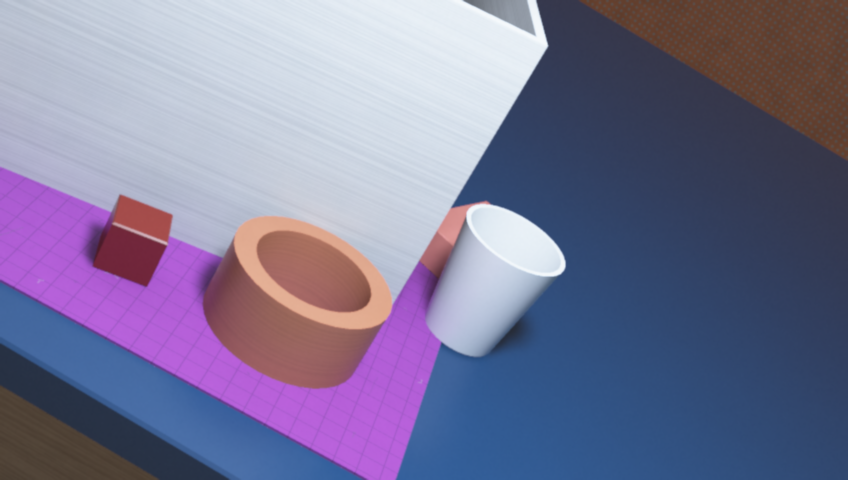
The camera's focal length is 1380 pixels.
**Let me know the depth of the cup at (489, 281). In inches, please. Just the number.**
35.2

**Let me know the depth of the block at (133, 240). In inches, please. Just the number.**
31.4

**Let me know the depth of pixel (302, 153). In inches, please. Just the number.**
33.3

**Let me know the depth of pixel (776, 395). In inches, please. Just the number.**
44.0

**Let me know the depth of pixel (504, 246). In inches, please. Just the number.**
37.5

